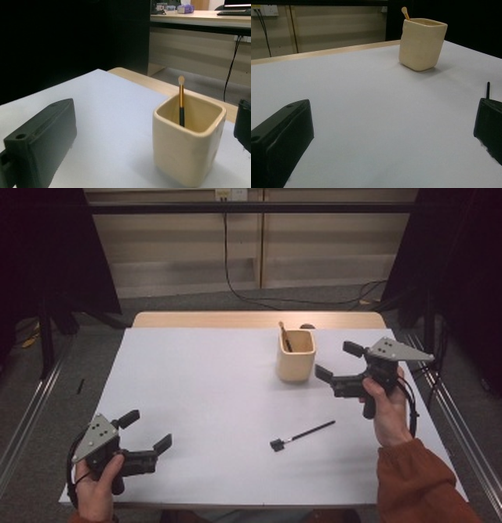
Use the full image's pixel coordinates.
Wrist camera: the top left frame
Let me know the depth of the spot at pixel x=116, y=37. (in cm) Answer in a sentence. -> From the viewpoint of this photo, the spot at pixel x=116, y=37 is 143.5 cm away.
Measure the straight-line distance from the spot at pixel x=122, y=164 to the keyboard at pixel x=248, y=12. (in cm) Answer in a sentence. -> The real-world distance between the spot at pixel x=122, y=164 and the keyboard at pixel x=248, y=12 is approximately 153.2 cm.
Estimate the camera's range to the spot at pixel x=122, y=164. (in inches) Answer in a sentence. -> The spot at pixel x=122, y=164 has a depth from the camera of 11.6 in.
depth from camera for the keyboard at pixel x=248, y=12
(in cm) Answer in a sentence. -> The distance between the lens and the keyboard at pixel x=248, y=12 is 122.7 cm.
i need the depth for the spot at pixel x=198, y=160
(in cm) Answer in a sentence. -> In camera coordinates, the spot at pixel x=198, y=160 has a depth of 20.8 cm.
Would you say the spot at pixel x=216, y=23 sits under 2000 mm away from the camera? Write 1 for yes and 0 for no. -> 1
